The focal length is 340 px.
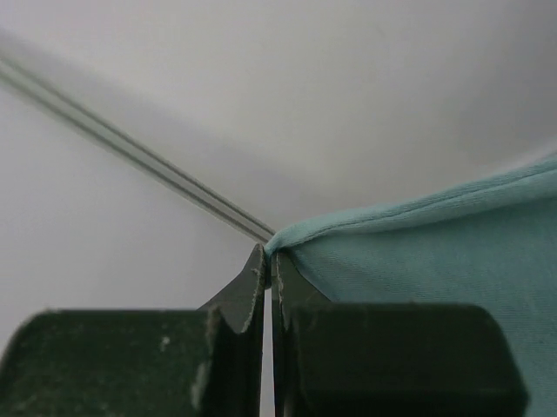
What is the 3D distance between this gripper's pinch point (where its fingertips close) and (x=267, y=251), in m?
0.012

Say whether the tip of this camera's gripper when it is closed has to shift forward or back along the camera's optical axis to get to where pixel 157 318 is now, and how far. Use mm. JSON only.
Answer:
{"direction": "back", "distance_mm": 116}

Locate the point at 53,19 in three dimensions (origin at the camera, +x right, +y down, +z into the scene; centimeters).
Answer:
(-28.4, -24.0, 42.5)

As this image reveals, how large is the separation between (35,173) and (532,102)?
0.734m

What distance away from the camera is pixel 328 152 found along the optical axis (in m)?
0.592

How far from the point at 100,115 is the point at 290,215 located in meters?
0.384

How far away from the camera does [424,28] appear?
450mm

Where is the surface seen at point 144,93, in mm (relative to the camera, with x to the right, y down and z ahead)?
(-197, -172, 498)

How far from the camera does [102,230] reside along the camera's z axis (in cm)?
45.4

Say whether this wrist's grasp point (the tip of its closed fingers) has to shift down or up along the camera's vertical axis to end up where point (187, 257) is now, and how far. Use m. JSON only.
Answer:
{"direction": "down", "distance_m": 0.057}

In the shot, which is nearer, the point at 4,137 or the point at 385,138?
the point at 4,137

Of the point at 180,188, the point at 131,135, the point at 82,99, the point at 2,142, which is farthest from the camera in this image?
the point at 180,188

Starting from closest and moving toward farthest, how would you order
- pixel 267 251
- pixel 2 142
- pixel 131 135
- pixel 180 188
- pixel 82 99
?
pixel 267 251 → pixel 2 142 → pixel 82 99 → pixel 131 135 → pixel 180 188

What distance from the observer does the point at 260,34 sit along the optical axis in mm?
448

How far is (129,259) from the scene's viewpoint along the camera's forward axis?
1.514ft

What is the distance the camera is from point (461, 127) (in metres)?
0.565

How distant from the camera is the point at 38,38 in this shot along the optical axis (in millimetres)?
439

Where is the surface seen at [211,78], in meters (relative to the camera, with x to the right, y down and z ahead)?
(-0.097, -0.189, 0.488)

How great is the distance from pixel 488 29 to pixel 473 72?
59 millimetres

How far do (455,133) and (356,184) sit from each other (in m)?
0.188

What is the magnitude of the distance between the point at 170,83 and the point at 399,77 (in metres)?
0.335

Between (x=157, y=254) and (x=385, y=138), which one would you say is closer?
(x=157, y=254)

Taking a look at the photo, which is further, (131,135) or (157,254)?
(131,135)

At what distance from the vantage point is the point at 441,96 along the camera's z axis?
524 mm

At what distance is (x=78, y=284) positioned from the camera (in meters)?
0.399

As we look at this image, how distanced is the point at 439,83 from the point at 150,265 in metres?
0.502

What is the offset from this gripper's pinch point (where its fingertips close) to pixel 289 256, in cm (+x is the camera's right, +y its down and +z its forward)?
(0.7, 0.1, -0.9)
